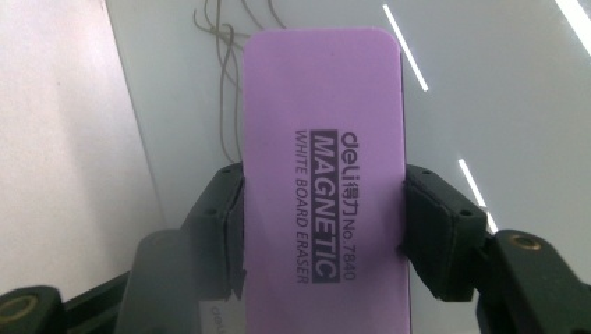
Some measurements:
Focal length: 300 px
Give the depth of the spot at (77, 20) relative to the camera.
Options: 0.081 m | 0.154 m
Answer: 0.154 m
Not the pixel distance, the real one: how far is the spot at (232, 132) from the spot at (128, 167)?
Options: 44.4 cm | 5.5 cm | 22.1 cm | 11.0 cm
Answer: 5.5 cm
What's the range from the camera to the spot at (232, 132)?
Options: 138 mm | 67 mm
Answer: 138 mm
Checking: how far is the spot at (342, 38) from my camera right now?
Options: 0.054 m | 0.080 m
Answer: 0.080 m
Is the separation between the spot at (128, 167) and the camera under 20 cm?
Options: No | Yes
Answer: Yes
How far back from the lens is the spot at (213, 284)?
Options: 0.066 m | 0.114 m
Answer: 0.066 m
